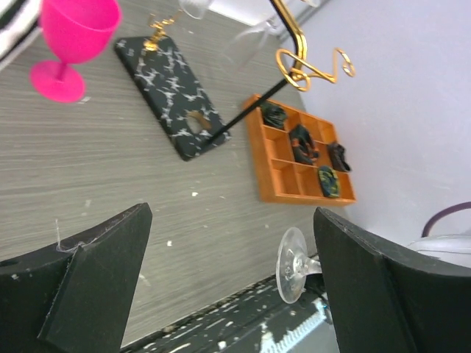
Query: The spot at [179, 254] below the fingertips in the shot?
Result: Yes.
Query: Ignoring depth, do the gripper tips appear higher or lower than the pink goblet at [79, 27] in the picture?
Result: Lower.
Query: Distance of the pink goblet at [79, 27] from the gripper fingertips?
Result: 30.3 cm.
